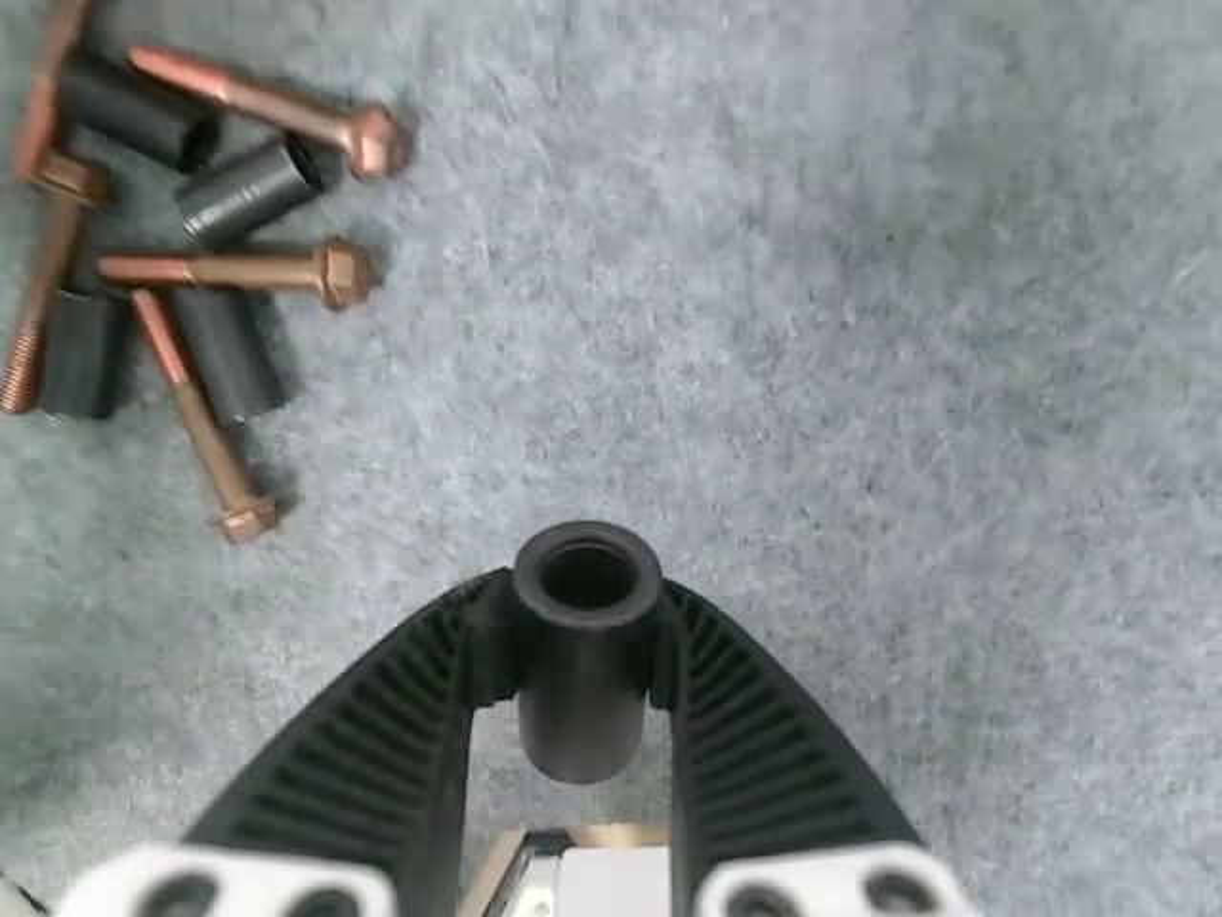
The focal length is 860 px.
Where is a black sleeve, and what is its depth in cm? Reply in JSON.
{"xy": [579, 715], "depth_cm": 12.4}
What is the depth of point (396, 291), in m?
0.244
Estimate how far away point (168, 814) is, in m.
0.273
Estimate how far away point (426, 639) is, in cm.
11.2
